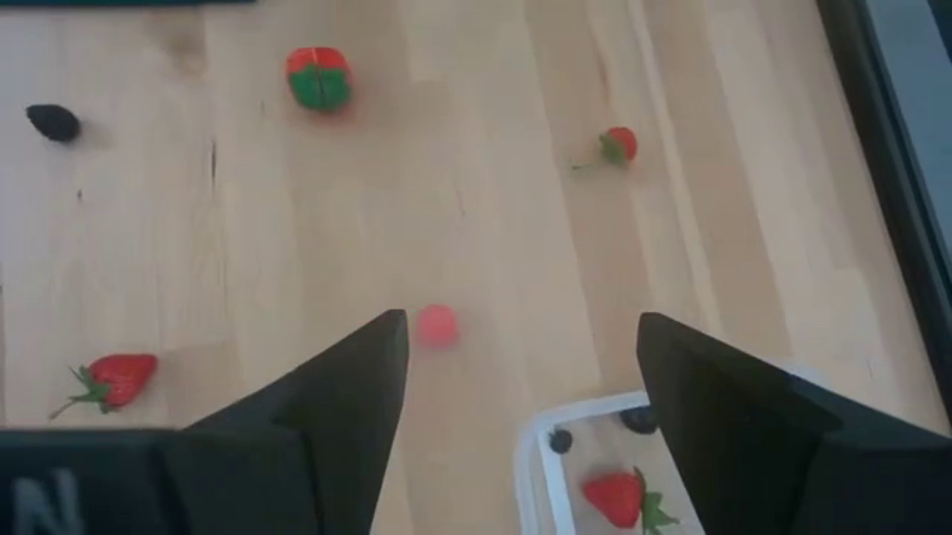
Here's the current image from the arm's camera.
Along the approach direction, how far is the strawberry at (613, 498) past the fingertips, in inches?
5.6 inches

how much left or right till im lined up with the strawberry at (613, 498)
(Unit: inches)
3.1 inches to the right

